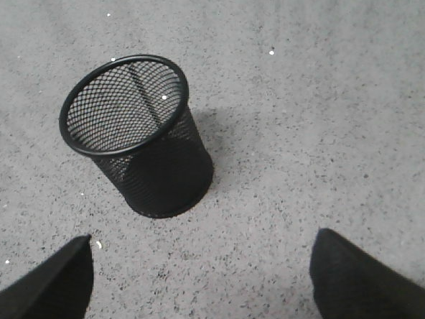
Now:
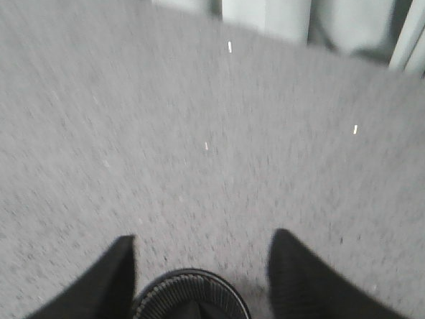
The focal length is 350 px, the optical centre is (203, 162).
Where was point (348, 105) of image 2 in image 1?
out of view
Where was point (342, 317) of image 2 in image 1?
on the gripper
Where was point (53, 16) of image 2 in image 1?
out of view
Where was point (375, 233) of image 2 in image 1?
[303, 32]
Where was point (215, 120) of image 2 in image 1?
[132, 22]
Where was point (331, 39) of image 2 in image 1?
out of view
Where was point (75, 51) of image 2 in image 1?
out of view
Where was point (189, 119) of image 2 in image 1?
[108, 31]
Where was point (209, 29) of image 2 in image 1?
out of view
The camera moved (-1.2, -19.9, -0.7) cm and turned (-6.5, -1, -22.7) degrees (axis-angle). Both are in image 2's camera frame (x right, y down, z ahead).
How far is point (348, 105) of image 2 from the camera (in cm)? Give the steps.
Match in image 1: out of view, so can't triangulate
Depth by eye ~ 45.1 cm
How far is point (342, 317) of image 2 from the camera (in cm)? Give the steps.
Match in image 1: it moves with the camera, so can't triangulate
Depth by eye ~ 6.6 cm
